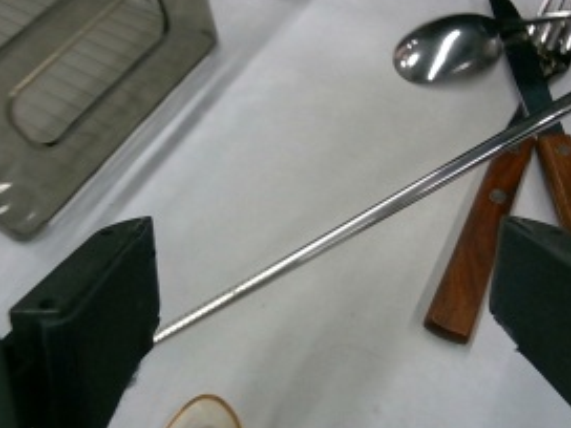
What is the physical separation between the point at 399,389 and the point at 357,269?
0.047 m

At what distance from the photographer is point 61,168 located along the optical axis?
20.0cm

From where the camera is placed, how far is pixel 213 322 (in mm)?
180

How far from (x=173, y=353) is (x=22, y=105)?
0.358ft

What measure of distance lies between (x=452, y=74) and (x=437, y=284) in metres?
0.111

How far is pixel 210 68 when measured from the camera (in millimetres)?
248

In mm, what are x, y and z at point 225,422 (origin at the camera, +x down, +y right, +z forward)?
(74, -21, 162)

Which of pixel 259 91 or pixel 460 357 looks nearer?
pixel 460 357

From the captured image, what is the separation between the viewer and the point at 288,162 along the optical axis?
8.38 inches

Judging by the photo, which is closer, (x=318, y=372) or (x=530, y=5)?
(x=318, y=372)

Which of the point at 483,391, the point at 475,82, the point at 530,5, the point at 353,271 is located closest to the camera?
the point at 483,391

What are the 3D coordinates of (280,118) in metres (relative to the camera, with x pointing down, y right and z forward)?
(-0.047, -0.003, 0.226)

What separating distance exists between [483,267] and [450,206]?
0.110 ft

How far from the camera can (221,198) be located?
0.679 ft

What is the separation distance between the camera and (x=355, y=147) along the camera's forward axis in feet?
0.699

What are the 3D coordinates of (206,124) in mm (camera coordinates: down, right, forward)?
(-45, -39, 229)

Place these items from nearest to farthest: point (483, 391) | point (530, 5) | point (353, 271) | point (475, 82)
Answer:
point (483, 391)
point (353, 271)
point (475, 82)
point (530, 5)

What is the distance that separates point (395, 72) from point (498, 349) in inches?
5.58

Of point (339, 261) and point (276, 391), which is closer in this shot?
point (276, 391)

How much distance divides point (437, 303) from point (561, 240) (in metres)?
0.088

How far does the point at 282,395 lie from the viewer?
16.4cm

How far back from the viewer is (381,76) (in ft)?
0.764

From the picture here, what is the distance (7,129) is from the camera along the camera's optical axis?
0.169 metres
